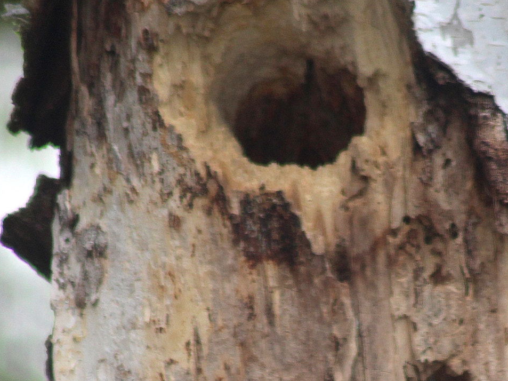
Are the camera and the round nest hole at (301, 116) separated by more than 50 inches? no
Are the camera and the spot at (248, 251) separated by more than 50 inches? no
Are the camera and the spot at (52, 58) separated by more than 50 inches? no
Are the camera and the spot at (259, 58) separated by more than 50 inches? no
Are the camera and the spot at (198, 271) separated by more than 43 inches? no
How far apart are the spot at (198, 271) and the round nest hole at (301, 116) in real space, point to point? Around 4.1 inches.
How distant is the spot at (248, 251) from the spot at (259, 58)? That's roughly 3.5 inches.
